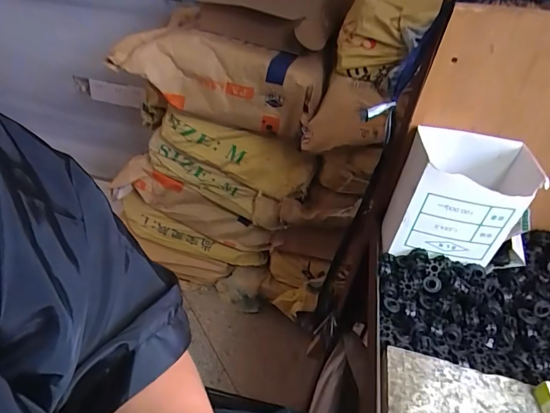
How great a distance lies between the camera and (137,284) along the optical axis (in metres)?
0.287

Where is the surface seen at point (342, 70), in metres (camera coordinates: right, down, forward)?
(0.166, -0.337, 0.984)

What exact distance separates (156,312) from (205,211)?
40.00 inches

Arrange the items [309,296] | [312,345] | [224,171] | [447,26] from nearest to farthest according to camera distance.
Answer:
[447,26], [312,345], [224,171], [309,296]

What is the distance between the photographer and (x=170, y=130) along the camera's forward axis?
3.659 feet

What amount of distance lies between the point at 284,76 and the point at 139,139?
1.148 m

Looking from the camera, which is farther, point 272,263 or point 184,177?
point 272,263

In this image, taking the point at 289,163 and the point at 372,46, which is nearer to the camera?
the point at 372,46

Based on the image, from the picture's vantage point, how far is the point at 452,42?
1.390 feet

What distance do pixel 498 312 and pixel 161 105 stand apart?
116.3 centimetres

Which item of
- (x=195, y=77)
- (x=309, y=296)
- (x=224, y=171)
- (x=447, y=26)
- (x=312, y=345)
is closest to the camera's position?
(x=447, y=26)

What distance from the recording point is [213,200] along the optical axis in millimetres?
1212

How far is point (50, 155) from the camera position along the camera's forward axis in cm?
22.3

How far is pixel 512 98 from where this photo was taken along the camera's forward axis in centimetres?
45.3

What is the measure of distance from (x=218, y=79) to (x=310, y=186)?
0.388 metres

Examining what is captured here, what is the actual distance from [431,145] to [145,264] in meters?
0.373

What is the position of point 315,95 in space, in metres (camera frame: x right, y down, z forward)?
(0.095, -0.263, 0.932)

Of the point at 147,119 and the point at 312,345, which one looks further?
the point at 147,119

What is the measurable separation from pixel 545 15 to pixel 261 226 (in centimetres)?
89.3

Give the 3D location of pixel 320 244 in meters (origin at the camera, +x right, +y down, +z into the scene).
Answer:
(0.137, 0.116, 1.214)

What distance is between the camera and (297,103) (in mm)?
943

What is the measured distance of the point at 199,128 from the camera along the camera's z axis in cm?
108.6

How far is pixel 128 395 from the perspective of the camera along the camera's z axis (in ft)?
0.771
